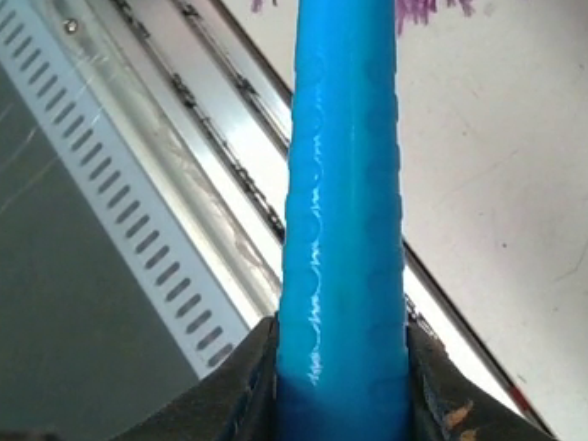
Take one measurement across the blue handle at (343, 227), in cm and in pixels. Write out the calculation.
Actual span ≈ 1.9 cm
Edge pixels: (286, 229), (398, 226)
Span in the image = √((398 − 286)² + (229 − 226)²) = 112 px
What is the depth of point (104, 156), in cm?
38.6
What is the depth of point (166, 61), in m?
0.379
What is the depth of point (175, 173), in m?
0.372
